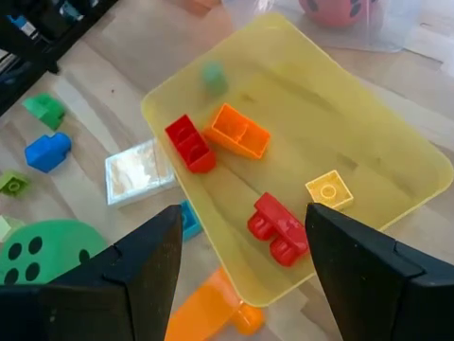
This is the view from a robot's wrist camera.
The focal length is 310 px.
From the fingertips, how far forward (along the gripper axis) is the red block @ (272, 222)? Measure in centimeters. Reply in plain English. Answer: It's 15.0 centimeters.
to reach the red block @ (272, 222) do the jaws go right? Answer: Yes.
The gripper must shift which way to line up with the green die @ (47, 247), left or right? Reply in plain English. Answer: Looks like left.
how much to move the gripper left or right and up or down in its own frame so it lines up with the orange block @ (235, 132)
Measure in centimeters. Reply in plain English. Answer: Shift 0.4 centimeters to the right and 2.4 centimeters down.
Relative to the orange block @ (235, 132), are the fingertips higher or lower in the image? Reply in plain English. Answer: The fingertips are lower in the image.
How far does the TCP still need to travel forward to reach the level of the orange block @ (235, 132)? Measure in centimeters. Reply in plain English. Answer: 22.8 centimeters ahead.
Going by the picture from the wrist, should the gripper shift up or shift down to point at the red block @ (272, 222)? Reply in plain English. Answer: Shift down.
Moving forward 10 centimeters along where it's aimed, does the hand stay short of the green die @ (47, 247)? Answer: Yes.
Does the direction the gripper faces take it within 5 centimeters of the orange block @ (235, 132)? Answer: Yes.
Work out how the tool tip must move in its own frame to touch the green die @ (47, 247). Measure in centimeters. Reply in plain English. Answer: The fingertips will meet the green die @ (47, 247) after a gripper-frame move of 17.7 centimeters to the left, 11.8 centimeters down and 15.2 centimeters forward.
